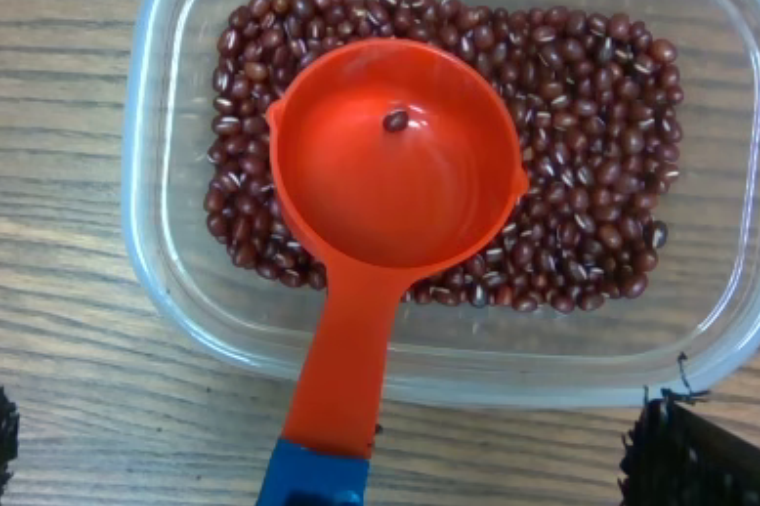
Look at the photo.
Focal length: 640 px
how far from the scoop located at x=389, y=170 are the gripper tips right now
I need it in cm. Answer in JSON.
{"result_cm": 9.2}
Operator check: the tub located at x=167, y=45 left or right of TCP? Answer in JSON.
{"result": "left"}
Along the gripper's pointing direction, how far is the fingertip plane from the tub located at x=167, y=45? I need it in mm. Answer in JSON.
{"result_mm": 76}
